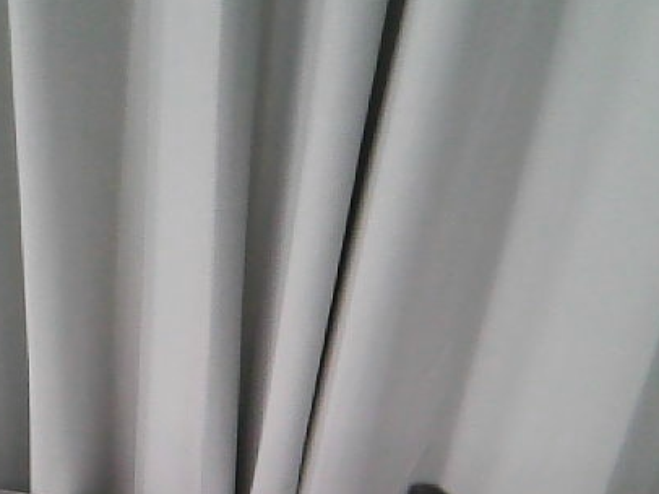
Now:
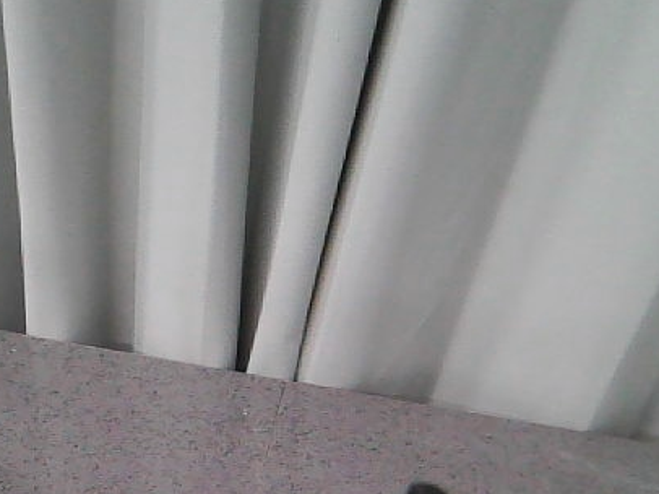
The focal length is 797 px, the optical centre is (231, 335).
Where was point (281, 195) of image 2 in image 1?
[271, 357]
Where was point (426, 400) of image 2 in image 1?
out of view
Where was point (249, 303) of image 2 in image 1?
[244, 456]
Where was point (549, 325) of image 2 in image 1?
[530, 472]
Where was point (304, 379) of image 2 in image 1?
out of view
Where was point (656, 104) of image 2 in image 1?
[602, 271]
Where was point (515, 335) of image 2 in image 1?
[499, 482]
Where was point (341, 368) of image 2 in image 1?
out of view
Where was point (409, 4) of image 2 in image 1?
[376, 193]
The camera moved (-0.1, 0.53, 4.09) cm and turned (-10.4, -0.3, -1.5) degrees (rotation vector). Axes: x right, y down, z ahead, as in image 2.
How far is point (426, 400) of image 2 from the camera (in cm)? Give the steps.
Same point in image 1: out of view, so can't triangulate
Depth ≈ 70.5 cm
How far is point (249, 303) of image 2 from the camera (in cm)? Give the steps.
Same point in image 1: (244, 456)
Lens distortion: small
Without the rotation = (244, 456) rotated by (10.4, 0.3, 1.5) degrees = (247, 311)
Disparity in y = 311 - 303 = 8 px, too small to triangulate
Depth ≈ 65.5 cm
